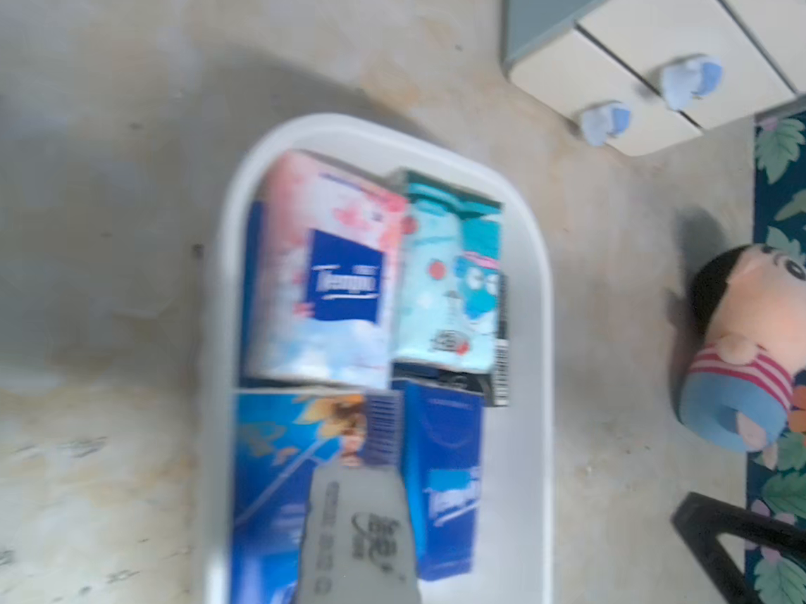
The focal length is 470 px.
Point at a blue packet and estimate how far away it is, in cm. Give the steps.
Location: (441, 440)
Endpoints: (438, 387), (455, 574)
Size in pixels = sqrt((455 - 438)^2 + (574 - 387)^2) = 188 px
True size ≈ 7.1 cm
Depth = focal length * true size / size in pixels = 470 * 7.1 / 188 = 17.8 cm
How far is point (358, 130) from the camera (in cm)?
17.3
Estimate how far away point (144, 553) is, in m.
0.19
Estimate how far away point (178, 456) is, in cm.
19.5
